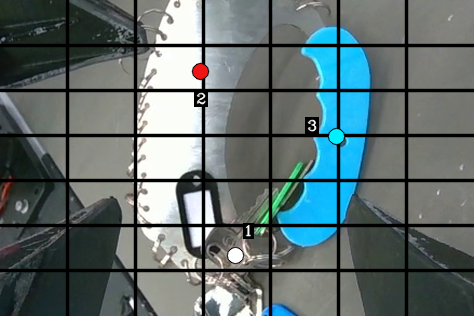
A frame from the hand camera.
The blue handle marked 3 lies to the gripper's right.
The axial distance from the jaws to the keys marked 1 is 2.1 cm.
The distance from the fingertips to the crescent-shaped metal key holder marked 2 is 10.3 cm.
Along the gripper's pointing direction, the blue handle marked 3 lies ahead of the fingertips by 6.8 cm.
